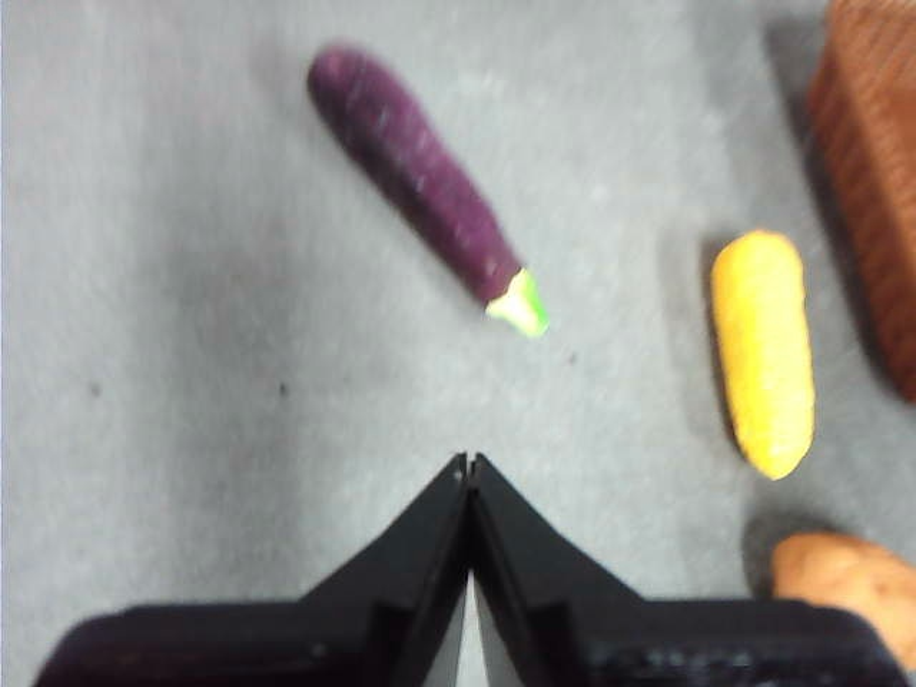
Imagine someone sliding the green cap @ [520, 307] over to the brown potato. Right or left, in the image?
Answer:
right
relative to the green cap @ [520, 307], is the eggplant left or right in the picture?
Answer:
left
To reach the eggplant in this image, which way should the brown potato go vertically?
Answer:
up
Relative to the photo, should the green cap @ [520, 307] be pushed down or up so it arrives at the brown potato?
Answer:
down
